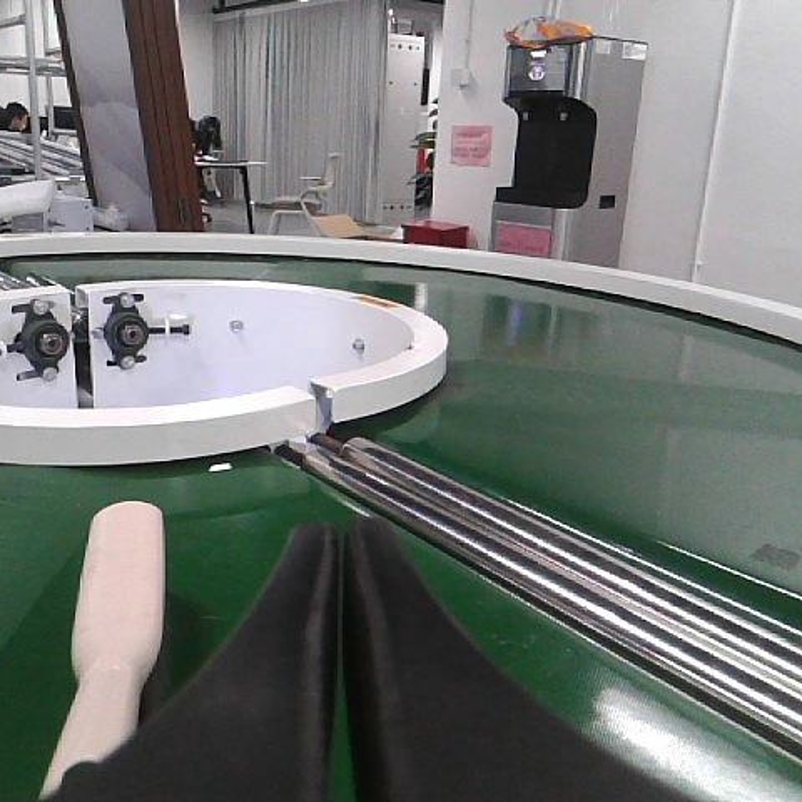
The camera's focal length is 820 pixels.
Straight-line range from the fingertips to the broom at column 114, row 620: twenty-six centimetres.
